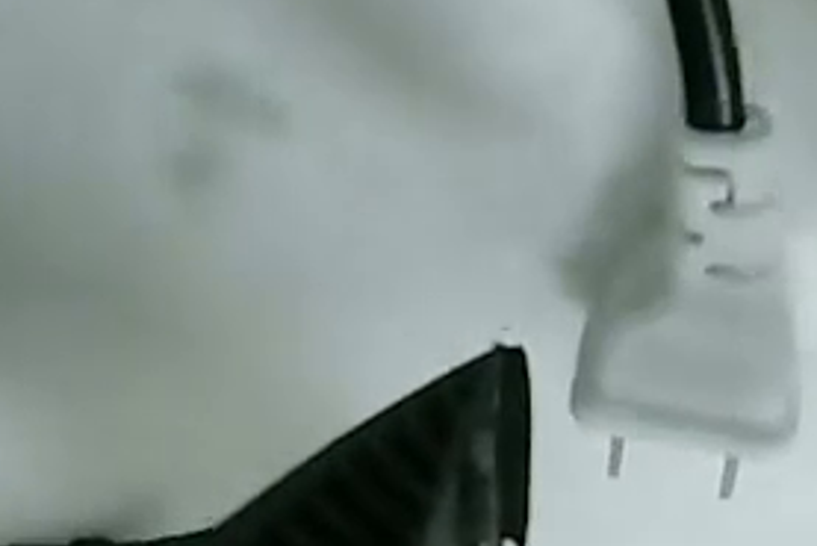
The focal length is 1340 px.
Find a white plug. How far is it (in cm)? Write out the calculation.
Pixel: (691, 352)
Opposite edges: (685, 131), (685, 441)
Apparent size = 441 - 131 = 310 px
Real size ~ 3.1 cm
Distance = focal length * real size / apparent size = 1340 * 3.1 / 310 = 13.4 cm
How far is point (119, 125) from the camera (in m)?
0.142
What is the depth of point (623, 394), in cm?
13.1
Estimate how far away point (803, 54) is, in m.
0.121
